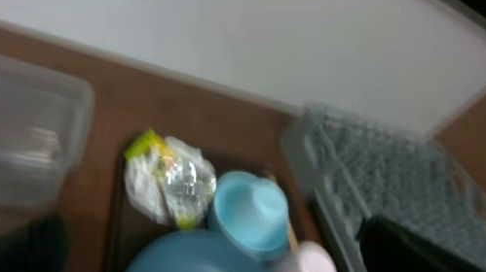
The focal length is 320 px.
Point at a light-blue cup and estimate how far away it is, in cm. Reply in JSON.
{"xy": [248, 215], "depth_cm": 40.3}
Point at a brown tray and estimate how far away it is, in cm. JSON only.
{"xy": [134, 230], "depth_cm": 38.4}
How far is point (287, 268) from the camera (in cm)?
36.9
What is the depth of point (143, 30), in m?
0.597
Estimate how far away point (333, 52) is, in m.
0.718
